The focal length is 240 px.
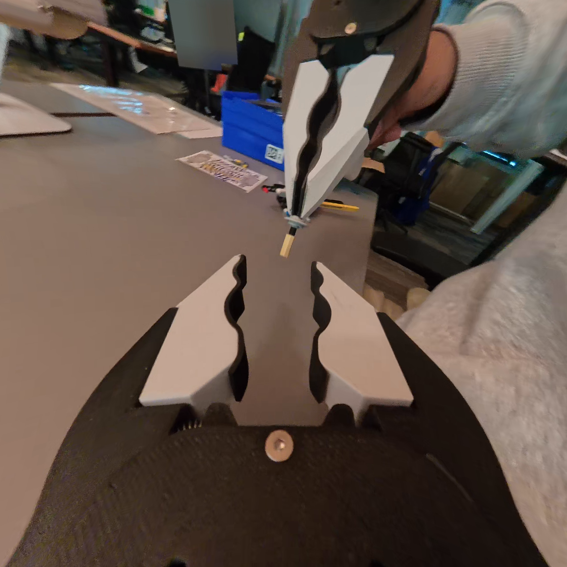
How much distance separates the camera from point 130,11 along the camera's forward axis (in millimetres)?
1749

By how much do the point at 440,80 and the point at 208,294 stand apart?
0.242 metres

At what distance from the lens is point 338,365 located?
2.83 inches

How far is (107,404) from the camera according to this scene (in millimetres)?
61

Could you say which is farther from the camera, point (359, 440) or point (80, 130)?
point (80, 130)

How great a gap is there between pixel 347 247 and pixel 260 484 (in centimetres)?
37.3

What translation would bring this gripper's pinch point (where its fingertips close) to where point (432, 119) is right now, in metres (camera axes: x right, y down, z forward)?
(0.133, -0.132, 0.060)

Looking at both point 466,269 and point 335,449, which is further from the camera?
point 466,269

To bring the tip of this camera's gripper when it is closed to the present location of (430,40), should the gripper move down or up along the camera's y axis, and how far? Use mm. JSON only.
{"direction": "up", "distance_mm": 165}

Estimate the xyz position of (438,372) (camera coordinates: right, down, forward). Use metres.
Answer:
(0.045, 0.026, 0.070)

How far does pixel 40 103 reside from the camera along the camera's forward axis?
430mm

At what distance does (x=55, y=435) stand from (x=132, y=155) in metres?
0.416

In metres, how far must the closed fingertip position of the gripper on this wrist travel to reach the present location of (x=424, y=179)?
2.552

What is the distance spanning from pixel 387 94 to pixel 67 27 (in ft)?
1.504

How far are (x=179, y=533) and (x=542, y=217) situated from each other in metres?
0.288

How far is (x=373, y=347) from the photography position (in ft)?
0.256

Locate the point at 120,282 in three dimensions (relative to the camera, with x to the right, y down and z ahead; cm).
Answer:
(-14.5, -0.1, 21.1)

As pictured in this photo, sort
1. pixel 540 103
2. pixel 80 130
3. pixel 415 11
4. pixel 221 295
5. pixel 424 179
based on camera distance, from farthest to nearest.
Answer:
1. pixel 424 179
2. pixel 80 130
3. pixel 540 103
4. pixel 415 11
5. pixel 221 295

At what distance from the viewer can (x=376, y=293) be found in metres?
0.337

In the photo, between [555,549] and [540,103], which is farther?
[540,103]

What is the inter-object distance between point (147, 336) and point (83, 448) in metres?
0.034

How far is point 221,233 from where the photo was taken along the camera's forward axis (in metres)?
0.311

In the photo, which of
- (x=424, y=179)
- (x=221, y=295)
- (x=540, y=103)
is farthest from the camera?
(x=424, y=179)

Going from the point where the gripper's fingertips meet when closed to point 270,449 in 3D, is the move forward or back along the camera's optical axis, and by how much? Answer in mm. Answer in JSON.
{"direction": "back", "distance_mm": 102}

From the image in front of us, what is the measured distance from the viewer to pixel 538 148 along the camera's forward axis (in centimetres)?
23.8

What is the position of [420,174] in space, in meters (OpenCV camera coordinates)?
(1.233, -0.980, 2.148)

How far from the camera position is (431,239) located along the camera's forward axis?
268.2 cm
